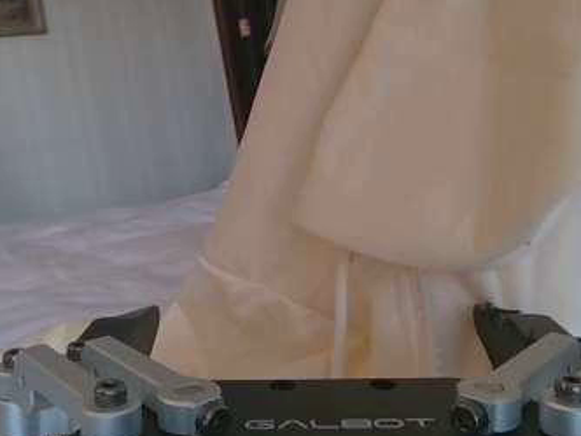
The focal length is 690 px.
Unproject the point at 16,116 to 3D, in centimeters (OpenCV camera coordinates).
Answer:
(-136.9, -50.9, 339.1)

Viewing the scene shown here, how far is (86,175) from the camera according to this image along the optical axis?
3580 mm

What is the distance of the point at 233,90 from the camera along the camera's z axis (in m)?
3.937

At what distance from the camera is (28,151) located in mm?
3428

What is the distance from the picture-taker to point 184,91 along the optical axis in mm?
3853

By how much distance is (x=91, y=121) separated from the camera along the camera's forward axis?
11.767ft

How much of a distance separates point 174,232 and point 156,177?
278.5 centimetres

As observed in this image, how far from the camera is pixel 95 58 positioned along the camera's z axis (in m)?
3.585

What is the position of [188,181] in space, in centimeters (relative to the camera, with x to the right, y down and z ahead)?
(-57.6, -21.2, 387.9)

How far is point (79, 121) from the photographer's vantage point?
3554mm

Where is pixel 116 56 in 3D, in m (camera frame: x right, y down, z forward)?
(-0.937, -0.868, 3.641)

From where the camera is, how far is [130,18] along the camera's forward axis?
12.052 feet

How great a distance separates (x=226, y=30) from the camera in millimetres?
3865
